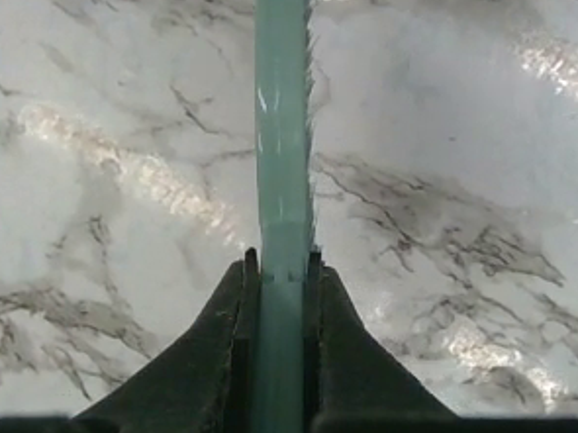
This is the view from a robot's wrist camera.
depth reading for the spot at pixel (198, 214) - 0.34 m
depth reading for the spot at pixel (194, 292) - 0.35 m
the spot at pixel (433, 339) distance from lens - 0.33 m
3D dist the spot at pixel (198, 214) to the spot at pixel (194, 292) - 0.04 m
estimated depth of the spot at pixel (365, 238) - 0.33 m
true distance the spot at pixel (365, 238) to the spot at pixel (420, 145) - 0.05 m
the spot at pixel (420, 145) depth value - 0.32 m
